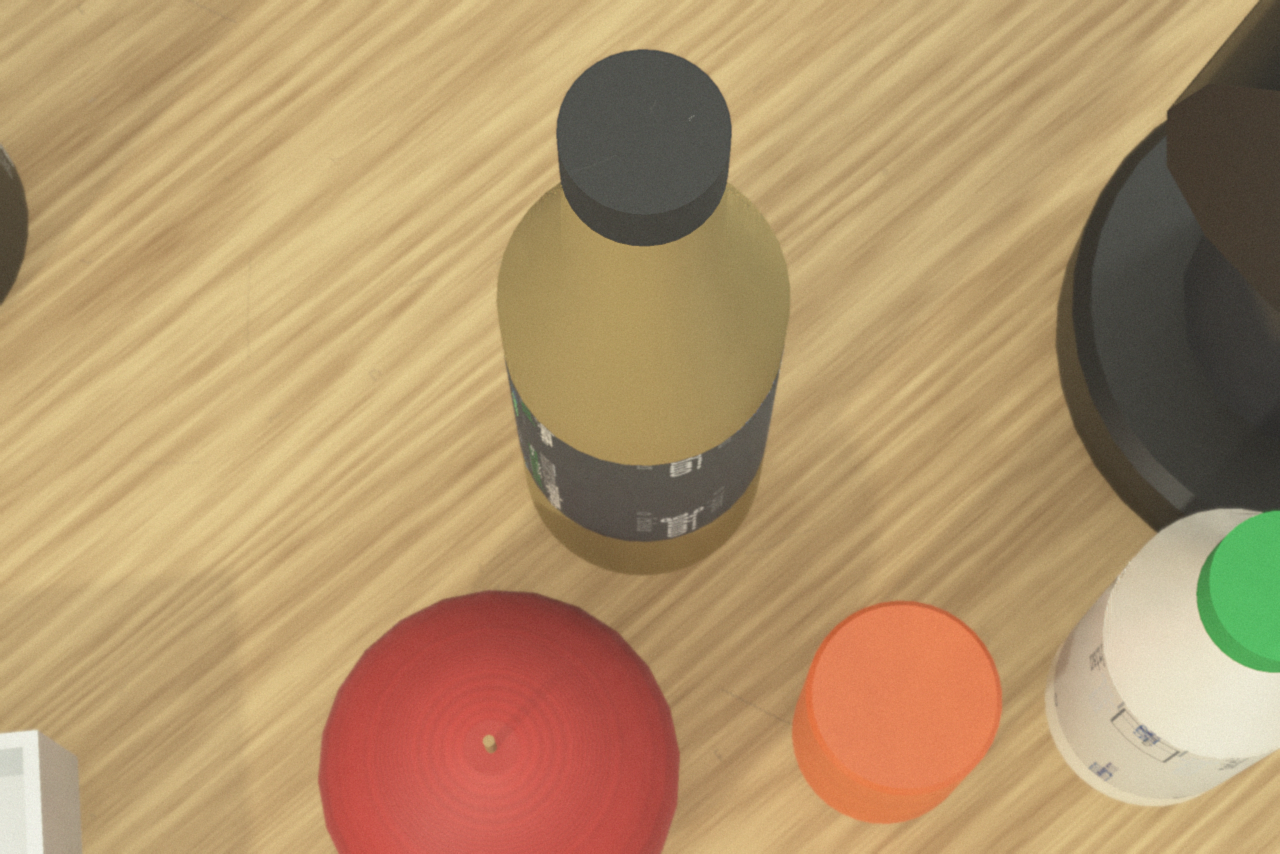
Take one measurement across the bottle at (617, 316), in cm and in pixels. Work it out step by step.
Real size ≈ 5.9 cm
Endpoints: (501, 335), (790, 288)
Apparent size = √((790 − 501)² + (335 − 288)²) = 293 px
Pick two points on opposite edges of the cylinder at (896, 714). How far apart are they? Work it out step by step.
Real size ≈ 4.3 cm
Endpoints: (820, 645), (965, 776)
Apparent size = √((965 − 820)² + (776 − 645)²) = 195 px
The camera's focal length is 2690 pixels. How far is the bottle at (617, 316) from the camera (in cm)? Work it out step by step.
Depth = focal length × real size / apparent size = 2690 × 5.9 / 293 = 54.2 cm
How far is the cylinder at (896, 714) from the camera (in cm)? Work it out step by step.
Depth = focal length × real size / apparent size = 2690 × 4.3 / 195 = 59.3 cm
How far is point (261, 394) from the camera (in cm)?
68.5
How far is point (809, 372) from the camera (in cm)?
68.7
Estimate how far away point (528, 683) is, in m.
0.59
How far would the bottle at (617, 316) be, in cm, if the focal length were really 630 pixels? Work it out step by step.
Depth = focal length × real size / apparent size = 630 × 5.9 / 293 = 12.7 cm
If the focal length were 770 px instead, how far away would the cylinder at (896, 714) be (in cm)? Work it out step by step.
Depth = focal length × real size / apparent size = 770 × 4.3 / 195 = 17.0 cm
